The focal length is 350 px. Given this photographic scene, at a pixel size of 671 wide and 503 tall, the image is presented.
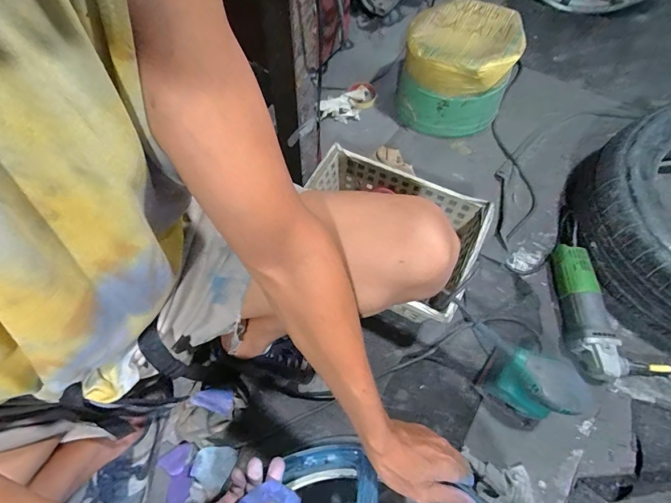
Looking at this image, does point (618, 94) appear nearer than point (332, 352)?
No

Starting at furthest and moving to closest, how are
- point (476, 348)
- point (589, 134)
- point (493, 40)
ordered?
1. point (589, 134)
2. point (493, 40)
3. point (476, 348)

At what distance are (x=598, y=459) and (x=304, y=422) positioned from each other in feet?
1.585

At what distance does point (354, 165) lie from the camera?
0.726 metres

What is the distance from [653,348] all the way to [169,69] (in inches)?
34.56

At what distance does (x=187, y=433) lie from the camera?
574mm

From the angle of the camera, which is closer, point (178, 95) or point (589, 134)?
point (178, 95)

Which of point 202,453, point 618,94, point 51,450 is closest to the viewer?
point 51,450

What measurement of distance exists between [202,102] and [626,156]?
779 mm

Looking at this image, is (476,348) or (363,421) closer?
(363,421)

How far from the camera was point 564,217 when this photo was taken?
2.621 feet

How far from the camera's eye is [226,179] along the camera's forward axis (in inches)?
8.49

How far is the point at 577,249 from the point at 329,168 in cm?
50.5

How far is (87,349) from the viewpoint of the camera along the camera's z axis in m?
0.250

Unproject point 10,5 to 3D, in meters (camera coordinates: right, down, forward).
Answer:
(-0.129, -0.097, 0.132)

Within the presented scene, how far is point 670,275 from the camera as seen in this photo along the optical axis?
602 millimetres

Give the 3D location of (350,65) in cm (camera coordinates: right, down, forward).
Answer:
(4.4, -59.3, 113.7)

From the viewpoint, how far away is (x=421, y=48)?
0.775 m

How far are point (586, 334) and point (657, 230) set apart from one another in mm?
204

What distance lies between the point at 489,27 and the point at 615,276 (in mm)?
588

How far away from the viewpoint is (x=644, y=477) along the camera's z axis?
58.4cm

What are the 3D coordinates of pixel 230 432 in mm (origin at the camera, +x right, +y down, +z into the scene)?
(-183, 313, 591)

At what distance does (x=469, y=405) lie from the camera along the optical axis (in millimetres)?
631
